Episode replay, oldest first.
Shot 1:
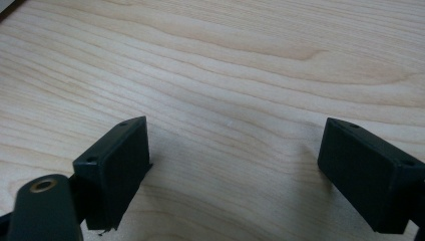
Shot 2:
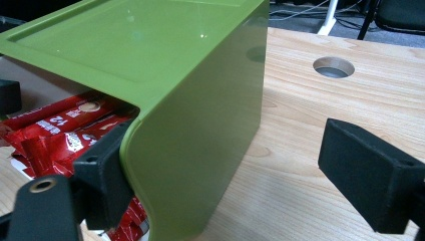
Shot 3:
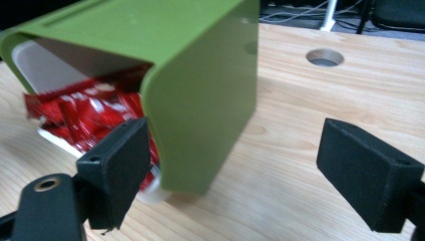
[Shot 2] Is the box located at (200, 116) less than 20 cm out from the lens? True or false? true
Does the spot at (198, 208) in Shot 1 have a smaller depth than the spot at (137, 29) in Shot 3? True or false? true
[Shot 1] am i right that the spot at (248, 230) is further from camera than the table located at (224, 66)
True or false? false
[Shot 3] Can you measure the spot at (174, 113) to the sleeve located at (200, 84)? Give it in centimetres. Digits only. 3
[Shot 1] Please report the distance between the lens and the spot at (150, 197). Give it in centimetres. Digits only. 10
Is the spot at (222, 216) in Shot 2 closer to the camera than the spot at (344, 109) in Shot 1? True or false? false
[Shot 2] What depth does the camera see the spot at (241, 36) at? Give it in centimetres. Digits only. 12
